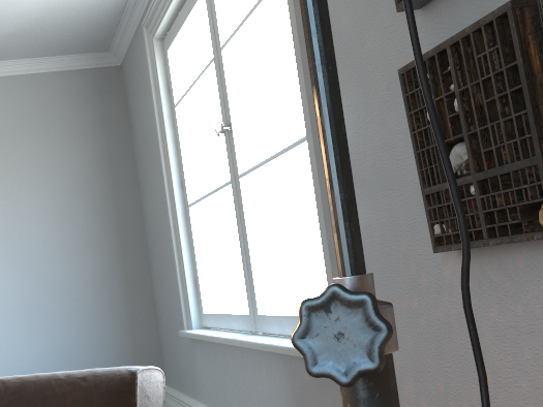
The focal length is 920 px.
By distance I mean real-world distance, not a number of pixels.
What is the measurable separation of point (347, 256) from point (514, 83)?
1.25 meters

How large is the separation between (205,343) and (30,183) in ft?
7.06

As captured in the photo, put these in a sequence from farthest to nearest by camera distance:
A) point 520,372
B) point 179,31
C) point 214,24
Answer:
point 179,31 → point 214,24 → point 520,372

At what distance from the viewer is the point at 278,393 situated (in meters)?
3.59

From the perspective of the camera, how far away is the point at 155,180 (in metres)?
5.74

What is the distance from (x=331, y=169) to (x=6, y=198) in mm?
6000

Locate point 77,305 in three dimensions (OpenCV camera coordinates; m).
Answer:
(-1.36, 0.71, 6.29)

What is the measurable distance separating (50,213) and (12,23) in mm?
1422

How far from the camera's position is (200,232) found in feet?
16.9

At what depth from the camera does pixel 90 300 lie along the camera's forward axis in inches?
249

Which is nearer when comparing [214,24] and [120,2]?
[214,24]

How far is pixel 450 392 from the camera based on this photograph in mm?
2183

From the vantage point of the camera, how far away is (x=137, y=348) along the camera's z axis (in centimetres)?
637

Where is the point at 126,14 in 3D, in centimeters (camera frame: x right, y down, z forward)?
(-89, -116, 565)

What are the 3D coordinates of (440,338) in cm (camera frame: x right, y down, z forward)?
(40, 32, 221)

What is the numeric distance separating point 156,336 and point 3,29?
234 cm

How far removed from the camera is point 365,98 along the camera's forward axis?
8.11ft

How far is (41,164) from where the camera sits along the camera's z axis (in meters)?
6.32

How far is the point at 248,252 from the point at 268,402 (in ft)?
2.10

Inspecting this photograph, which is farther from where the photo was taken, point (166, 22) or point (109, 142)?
point (109, 142)

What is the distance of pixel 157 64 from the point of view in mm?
5179

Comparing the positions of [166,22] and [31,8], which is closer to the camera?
[166,22]

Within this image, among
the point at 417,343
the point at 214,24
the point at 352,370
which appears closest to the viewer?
the point at 352,370
